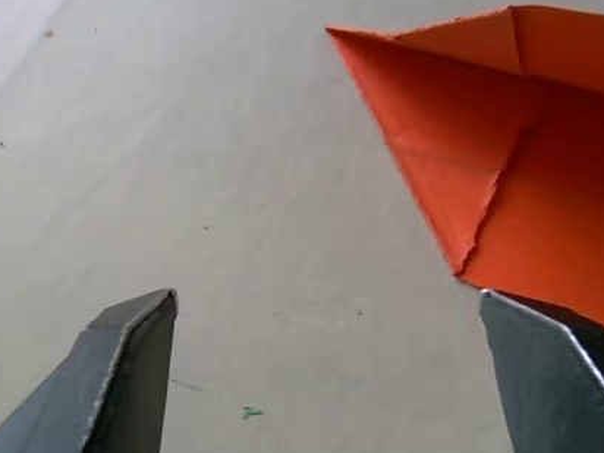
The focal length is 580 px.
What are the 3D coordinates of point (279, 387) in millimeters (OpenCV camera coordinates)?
(-6, 41, 143)

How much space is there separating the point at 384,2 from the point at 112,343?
0.18 m

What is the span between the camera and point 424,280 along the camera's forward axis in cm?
15.2

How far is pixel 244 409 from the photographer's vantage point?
0.464 ft

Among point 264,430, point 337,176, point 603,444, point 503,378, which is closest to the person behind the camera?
point 603,444

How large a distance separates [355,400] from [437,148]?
79mm

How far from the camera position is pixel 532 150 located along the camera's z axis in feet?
0.55

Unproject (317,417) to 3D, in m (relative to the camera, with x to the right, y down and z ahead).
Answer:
(0.004, 0.046, 0.137)

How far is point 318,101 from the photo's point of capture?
0.19 m

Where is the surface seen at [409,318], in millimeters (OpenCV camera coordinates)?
(27, 24, 147)

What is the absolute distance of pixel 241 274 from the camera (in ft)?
0.53

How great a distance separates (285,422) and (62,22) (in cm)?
19.1

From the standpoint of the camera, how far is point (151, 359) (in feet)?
0.26

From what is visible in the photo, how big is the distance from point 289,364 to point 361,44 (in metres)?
0.12

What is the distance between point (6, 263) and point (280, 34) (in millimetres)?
123

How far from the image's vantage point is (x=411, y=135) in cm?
17.8

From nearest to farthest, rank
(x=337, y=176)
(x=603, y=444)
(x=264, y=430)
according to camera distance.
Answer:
(x=603, y=444) → (x=264, y=430) → (x=337, y=176)

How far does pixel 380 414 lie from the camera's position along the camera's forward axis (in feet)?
0.44

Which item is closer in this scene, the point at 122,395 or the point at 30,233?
the point at 122,395

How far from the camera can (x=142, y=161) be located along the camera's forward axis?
0.20 meters

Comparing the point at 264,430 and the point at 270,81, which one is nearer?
the point at 264,430
